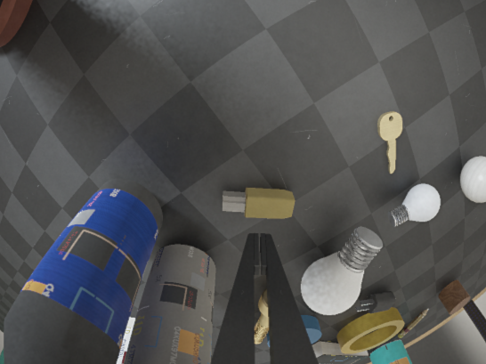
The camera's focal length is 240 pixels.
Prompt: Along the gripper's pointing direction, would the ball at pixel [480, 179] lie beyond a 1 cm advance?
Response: yes

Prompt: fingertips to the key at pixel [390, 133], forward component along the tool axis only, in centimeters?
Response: 5.5 cm

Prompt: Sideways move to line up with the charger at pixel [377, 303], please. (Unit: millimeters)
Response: right: 137 mm

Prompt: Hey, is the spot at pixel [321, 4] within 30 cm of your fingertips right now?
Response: yes

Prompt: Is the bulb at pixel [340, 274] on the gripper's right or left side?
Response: right

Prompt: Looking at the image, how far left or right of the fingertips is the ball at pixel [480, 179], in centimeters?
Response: right: 18.7 cm

